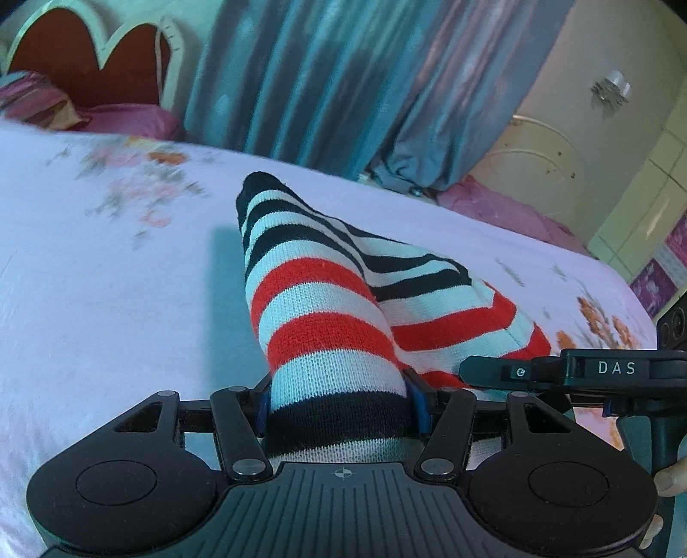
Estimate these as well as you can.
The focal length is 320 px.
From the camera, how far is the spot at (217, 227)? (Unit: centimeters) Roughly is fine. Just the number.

31

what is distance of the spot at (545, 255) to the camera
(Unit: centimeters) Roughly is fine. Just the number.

65

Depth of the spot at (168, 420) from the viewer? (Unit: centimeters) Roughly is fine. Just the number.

7

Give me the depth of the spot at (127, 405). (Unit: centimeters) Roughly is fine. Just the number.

16

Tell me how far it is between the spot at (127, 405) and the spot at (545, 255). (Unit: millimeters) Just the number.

800

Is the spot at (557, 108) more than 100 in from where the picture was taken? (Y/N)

N

